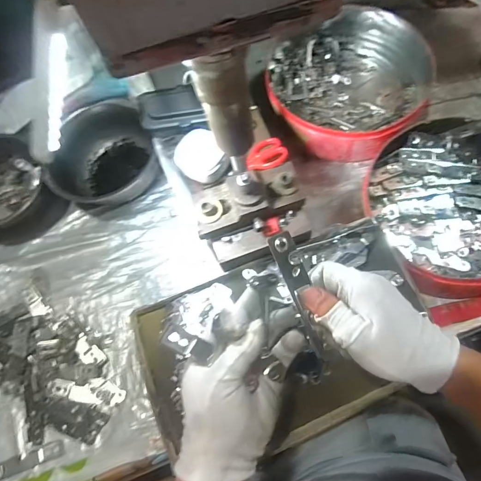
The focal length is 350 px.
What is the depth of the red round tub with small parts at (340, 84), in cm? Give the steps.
Opposite edges: (294, 133), (417, 29)
Actual span ~ 25.1 cm
Span in the image = sqrt((417 - 294)**2 + (133 - 29)**2) = 161 px
Distance from the camera = focal length * actual span / span in the image = 350 * 25.1 / 161 = 54.6 cm
